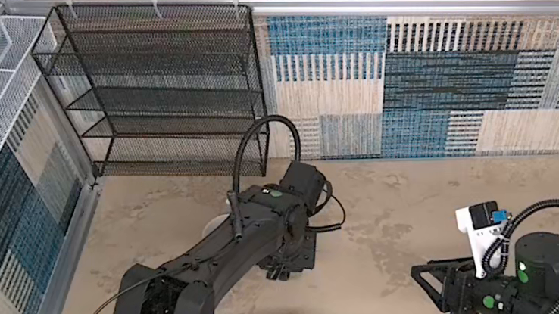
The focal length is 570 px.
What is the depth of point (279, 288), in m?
1.038
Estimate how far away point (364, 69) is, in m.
1.102
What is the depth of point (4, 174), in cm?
97.5
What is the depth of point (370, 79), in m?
1.121
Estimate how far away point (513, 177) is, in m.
1.208
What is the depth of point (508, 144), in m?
1.259
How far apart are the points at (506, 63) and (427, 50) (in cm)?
15.8
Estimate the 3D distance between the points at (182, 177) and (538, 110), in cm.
76.2
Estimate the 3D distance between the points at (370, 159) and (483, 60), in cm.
31.6
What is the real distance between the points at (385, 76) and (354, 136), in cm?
16.3
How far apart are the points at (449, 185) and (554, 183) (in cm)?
22.4
